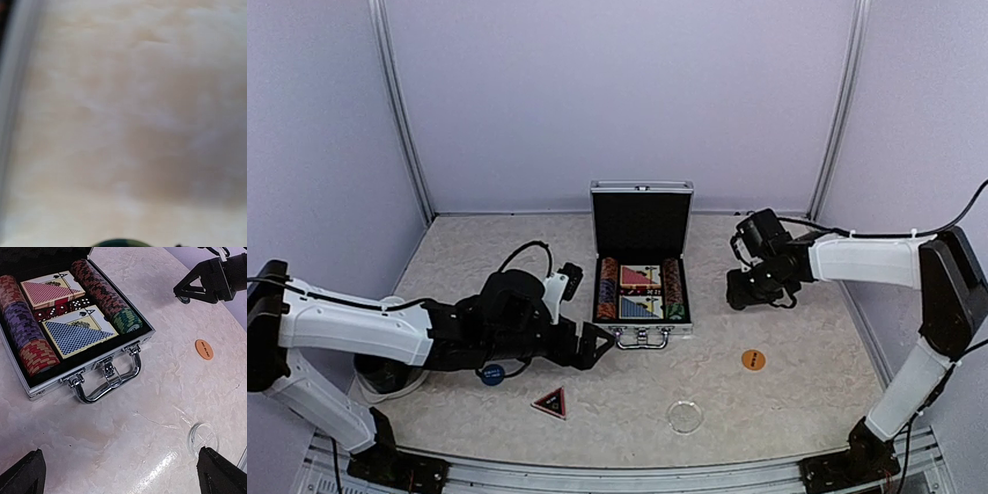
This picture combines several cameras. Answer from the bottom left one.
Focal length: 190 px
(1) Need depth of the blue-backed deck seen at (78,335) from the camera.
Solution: 237 millimeters
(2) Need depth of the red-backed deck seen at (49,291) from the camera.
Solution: 254 millimeters
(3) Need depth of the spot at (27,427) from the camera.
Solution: 187 millimeters
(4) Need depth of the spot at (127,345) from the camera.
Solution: 250 millimeters
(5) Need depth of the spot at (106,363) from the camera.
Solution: 231 millimeters
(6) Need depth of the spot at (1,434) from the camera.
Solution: 171 millimeters
